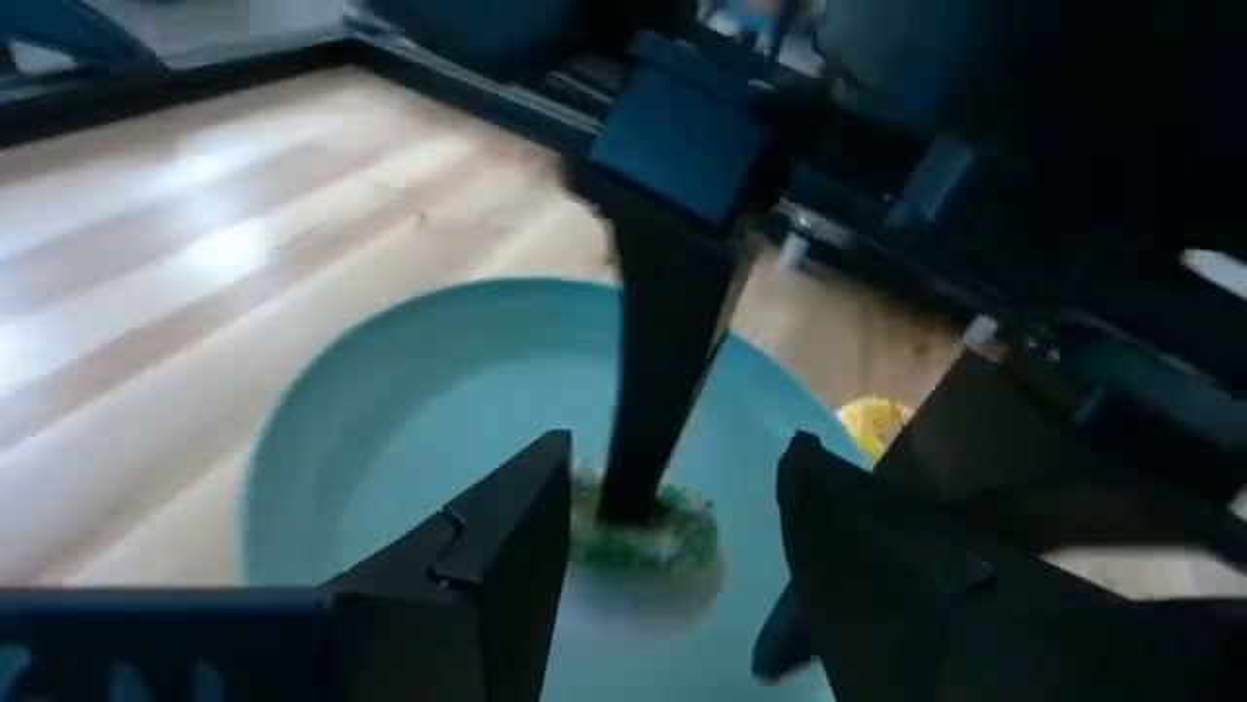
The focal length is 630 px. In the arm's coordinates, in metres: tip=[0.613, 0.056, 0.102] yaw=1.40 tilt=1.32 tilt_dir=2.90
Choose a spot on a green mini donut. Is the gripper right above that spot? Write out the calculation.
Green mini donut: pixel (655, 545)
Going straight down, the gripper lands at: (588, 690)
Offset right in the image ~ 0.002 m
Offset up in the image ~ 0.003 m
Image right, in the arm's axes = (cos(yaw), sin(yaw)) = (cos(1.40), sin(1.40)) = (0.170, 0.985)
Image up, in the arm's axes = (-sin(yaw), cos(yaw)) = (-0.985, 0.170)
Move = offset right * image right + offset up * image up = 0.002 * (0.170, 0.985) + 0.003 * (-0.985, 0.170) = (-0.003, 0.002) m
Goal = tip + move = (0.613, 0.056) + (-0.003, 0.002) = (0.610, 0.058) m
Length of the move = sqrt((-0.003)**2 + 0.002**2) = 0.004 m
Lined up (within 0.02 m)? 0.004 < 0.02, so yes
